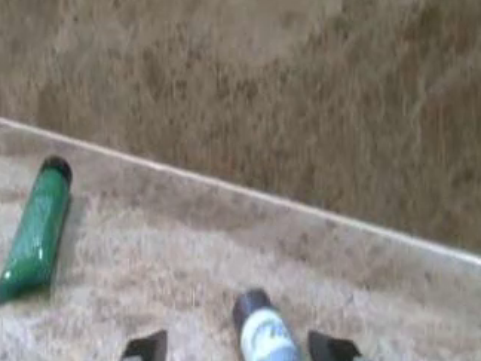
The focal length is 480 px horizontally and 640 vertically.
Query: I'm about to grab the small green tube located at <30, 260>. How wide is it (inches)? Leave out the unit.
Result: 1.1
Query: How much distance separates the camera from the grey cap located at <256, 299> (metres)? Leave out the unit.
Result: 0.240
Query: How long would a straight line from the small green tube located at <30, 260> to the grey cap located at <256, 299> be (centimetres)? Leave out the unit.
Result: 13.4
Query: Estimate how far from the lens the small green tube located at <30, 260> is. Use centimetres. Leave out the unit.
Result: 28.0
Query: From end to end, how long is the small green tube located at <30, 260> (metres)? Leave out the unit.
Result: 0.091
